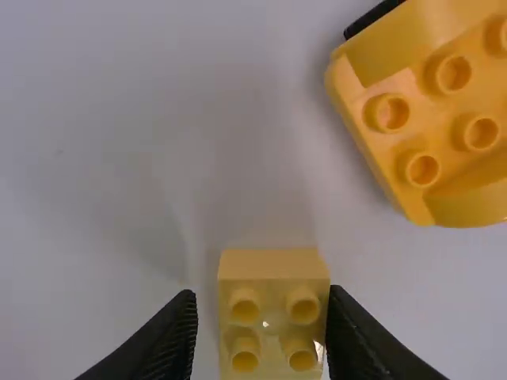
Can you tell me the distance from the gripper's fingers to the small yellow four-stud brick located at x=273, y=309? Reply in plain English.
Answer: The small yellow four-stud brick located at x=273, y=309 lies roughly 10 millimetres from the fingertips.
